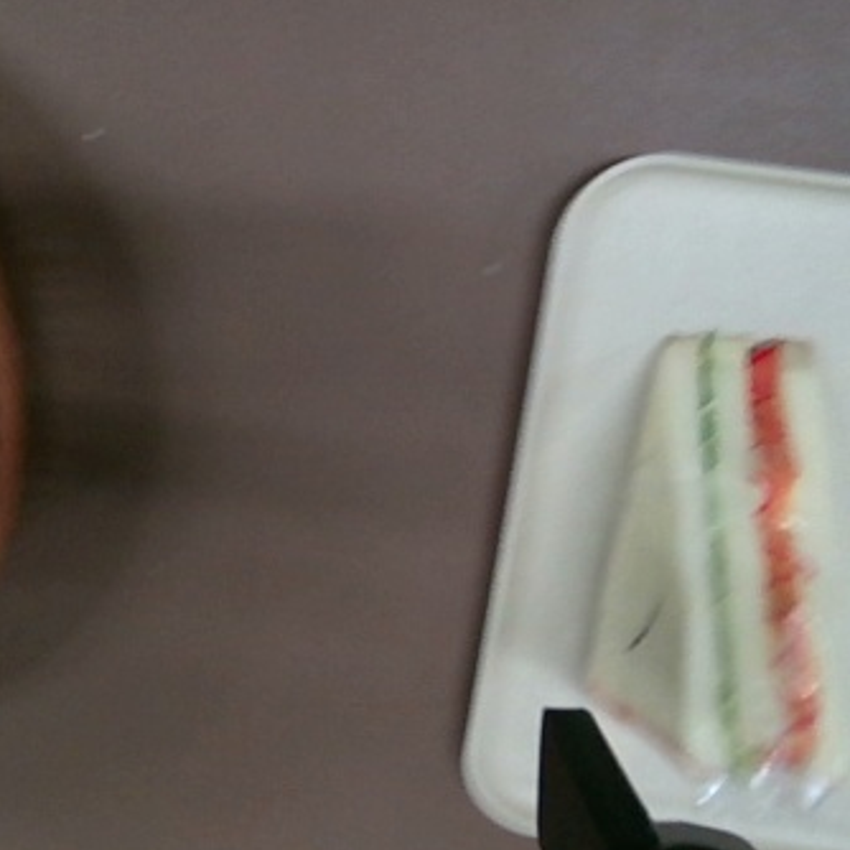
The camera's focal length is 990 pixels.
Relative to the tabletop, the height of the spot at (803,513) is 5 cm.
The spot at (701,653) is 8 cm above the tabletop.
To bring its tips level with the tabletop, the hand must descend 21 cm.
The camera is 35 cm above the tabletop.
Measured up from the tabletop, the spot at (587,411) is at 0 cm.
